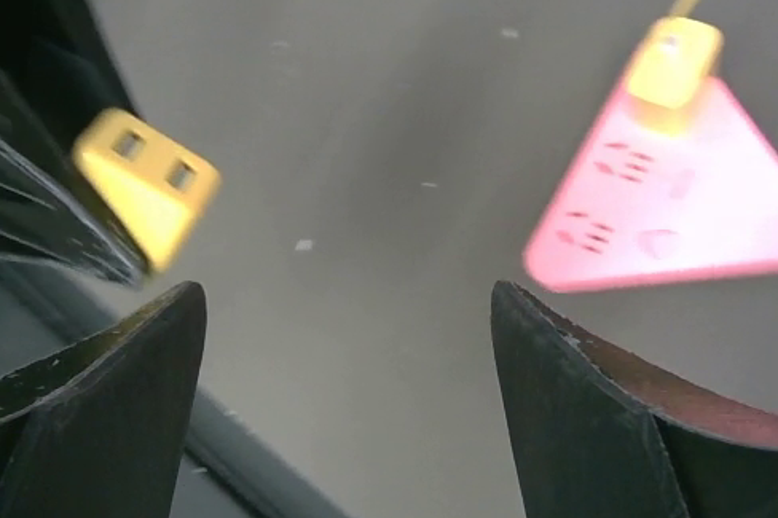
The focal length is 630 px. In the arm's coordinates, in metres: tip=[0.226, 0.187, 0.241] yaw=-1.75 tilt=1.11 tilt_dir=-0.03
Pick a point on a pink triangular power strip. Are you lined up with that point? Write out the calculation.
Pink triangular power strip: at (652, 207)
Where the gripper would land if lowered straight down: (465, 326)
Gap right in the image ≈ 0.100 m
Gap up in the image ≈ 0.057 m
Image right, in the arm's axes = (cos(yaw), sin(yaw)) = (cos(-1.75), sin(-1.75)) = (-0.178, -0.984)
Image up, in the arm's axes = (-sin(yaw), cos(yaw)) = (0.984, -0.178)
Move = gap right · image right + gap up · image up = 0.100 · (-0.178, -0.984) + 0.057 · (0.984, -0.178) = (0.038, -0.109) m
New position = tip + move = (0.226, 0.187) + (0.038, -0.109) = (0.264, 0.078) m
Distance to move = √(0.038² + (-0.109)²) = 0.115 m
Lined up (within 0.02 m)? 0.115 ≥ 0.02, so no
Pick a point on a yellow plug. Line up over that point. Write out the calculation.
Yellow plug: at (157, 184)
Where the gripper would land if lowered straight down: (465, 326)
Gap right in the image ≈ -0.064 m
Gap up in the image ≈ 0.034 m
Image right, in the arm's axes = (cos(yaw), sin(yaw)) = (cos(-1.75), sin(-1.75)) = (-0.178, -0.984)
Image up, in the arm's axes = (-sin(yaw), cos(yaw)) = (0.984, -0.178)
Move = gap right · image right + gap up · image up = -0.064 · (-0.178, -0.984) + 0.034 · (0.984, -0.178) = (0.045, 0.057) m
New position = tip + move = (0.226, 0.187) + (0.045, 0.057) = (0.271, 0.244) m
Distance to move = √(0.045² + 0.057²) = 0.073 m
Lined up to begin with (within 0.02 m)? 0.073 ≥ 0.02, so no
